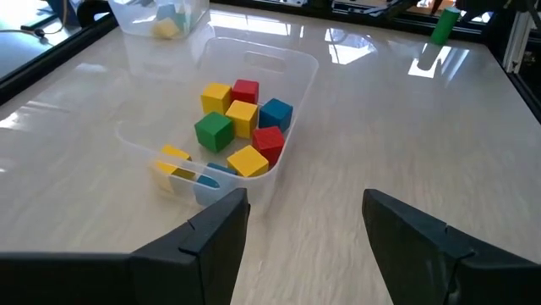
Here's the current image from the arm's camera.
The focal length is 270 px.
Let's figure out how wide the green block at (215, 132) is.
=> 1.7 inches or so.
Let's figure out how wide the red block at (267, 138) is.
=> 1.4 inches or so.
